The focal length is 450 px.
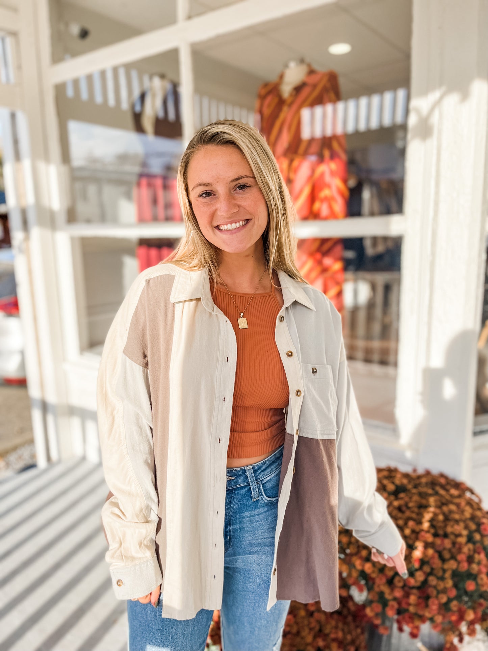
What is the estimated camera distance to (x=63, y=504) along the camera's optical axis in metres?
2.73

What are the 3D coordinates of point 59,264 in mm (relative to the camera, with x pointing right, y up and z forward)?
(-1281, 426, 3135)

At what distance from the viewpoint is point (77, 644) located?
72.6 inches

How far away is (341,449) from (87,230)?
2.38 m

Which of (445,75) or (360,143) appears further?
(360,143)

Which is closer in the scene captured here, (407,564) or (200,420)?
(200,420)

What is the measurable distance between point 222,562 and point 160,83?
2.53m

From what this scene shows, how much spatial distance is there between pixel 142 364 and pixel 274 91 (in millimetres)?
1985

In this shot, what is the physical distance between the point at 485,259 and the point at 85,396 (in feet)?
8.58

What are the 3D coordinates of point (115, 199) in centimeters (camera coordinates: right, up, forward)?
(-86, 85, 305)

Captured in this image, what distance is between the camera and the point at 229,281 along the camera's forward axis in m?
1.16

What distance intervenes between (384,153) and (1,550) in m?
5.76

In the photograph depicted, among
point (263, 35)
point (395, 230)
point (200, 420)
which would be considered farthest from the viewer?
point (263, 35)

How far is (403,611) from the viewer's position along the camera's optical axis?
61.7 inches

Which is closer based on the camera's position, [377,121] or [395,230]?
[395,230]

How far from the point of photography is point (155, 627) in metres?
1.04

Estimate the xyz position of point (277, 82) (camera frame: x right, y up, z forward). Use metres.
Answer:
(0.18, 1.31, 2.44)

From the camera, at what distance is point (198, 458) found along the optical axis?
3.35ft

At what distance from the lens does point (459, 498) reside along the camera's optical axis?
171cm

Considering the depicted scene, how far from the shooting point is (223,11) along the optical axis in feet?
6.95

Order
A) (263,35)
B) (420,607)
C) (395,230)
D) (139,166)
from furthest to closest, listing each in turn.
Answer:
(139,166) > (263,35) > (395,230) > (420,607)

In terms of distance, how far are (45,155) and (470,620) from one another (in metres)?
3.32

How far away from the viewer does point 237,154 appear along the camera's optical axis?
1.04 meters
